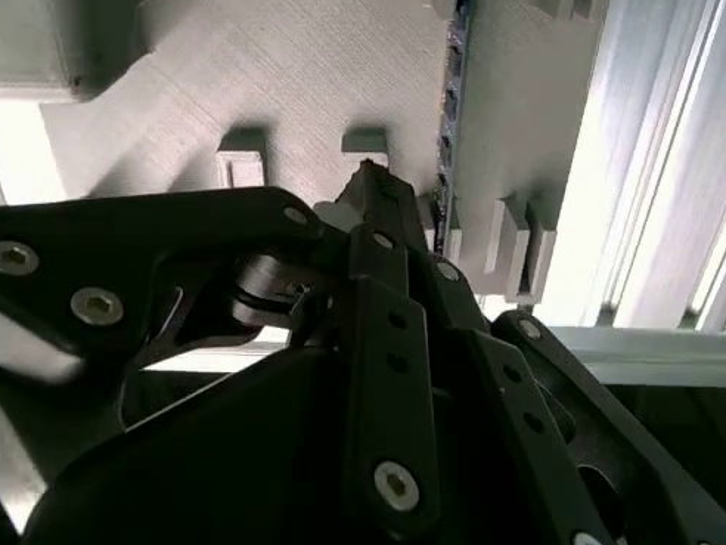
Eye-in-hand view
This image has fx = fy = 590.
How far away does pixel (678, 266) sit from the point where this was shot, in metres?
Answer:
0.266 metres
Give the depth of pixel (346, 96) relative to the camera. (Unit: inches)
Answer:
8.4 inches
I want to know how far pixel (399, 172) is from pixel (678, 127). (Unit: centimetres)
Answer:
10.9 centimetres
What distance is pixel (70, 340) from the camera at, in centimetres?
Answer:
6.9 centimetres
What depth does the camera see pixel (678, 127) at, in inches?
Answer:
8.9 inches
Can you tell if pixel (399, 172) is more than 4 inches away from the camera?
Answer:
yes
